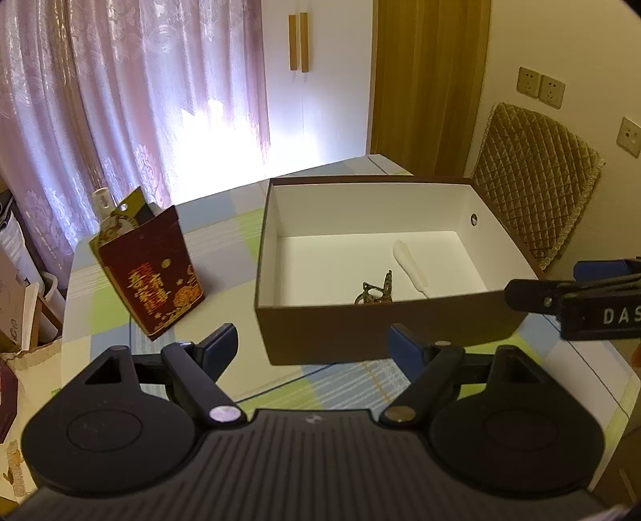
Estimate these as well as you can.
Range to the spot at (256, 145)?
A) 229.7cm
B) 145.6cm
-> B) 145.6cm
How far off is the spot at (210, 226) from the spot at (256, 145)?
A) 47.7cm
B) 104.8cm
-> B) 104.8cm
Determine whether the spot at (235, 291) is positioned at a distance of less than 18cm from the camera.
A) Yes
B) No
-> B) No
